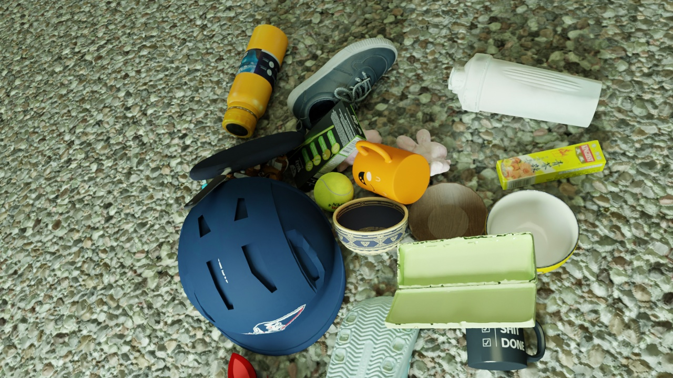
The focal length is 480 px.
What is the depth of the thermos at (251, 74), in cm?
95.6
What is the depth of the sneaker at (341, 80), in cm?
87.4
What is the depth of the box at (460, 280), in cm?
62.6
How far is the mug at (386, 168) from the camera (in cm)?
74.3
